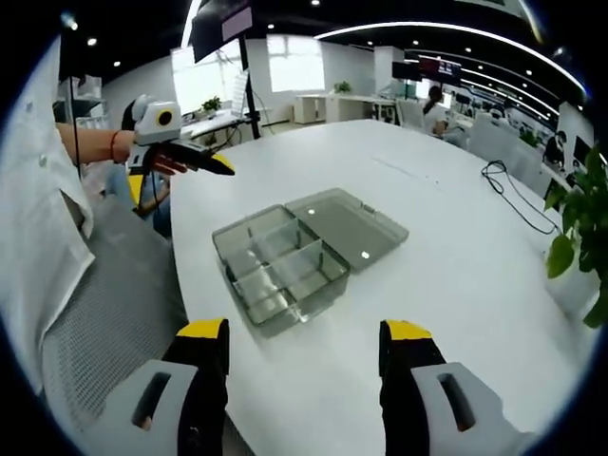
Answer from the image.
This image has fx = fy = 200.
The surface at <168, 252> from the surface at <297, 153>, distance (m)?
0.489 m
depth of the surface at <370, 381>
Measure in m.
0.150 m
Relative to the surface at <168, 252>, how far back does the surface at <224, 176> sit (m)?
0.225 m
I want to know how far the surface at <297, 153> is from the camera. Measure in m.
0.626 m
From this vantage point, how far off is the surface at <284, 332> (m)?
0.203 m
